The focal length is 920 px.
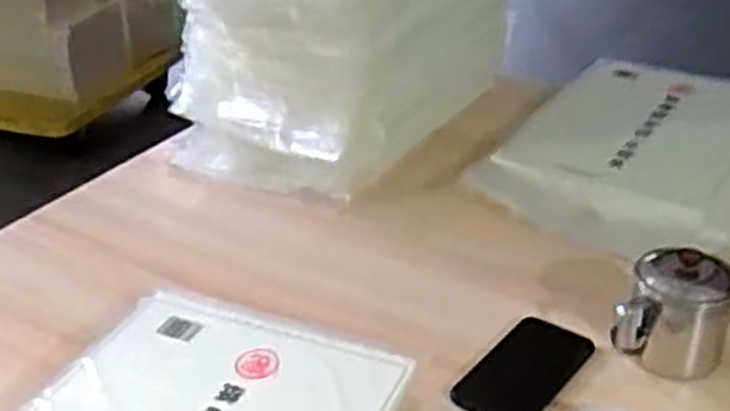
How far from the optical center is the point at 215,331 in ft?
2.664

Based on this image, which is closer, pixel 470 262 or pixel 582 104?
pixel 470 262

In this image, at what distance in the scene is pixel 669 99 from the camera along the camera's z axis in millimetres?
1254

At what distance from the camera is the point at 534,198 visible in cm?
107.2

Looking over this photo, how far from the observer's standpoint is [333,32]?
1.033 m

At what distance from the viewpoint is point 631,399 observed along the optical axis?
2.795 ft

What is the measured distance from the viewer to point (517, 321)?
920 mm

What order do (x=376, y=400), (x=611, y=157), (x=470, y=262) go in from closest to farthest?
(x=376, y=400)
(x=470, y=262)
(x=611, y=157)

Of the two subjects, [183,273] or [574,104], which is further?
[574,104]

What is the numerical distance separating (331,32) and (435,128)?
1.071ft

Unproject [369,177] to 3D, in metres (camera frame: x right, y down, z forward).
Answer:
(0.006, -0.034, 1.127)

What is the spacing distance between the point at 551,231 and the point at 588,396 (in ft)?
0.794

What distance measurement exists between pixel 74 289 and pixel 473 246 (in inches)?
17.44

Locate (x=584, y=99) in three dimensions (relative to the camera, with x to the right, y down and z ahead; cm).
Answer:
(29.0, -14.0, 123.9)

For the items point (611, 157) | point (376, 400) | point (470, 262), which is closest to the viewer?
point (376, 400)

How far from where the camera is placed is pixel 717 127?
1.184 metres

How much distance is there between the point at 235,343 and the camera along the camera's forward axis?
2.607 ft

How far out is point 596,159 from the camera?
1.132 m

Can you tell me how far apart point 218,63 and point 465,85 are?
0.387 meters

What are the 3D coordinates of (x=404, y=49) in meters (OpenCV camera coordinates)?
(0.048, -0.193, 1.149)

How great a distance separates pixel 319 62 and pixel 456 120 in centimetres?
29.7

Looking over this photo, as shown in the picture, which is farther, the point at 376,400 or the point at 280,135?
the point at 280,135

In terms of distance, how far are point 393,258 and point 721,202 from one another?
382 millimetres
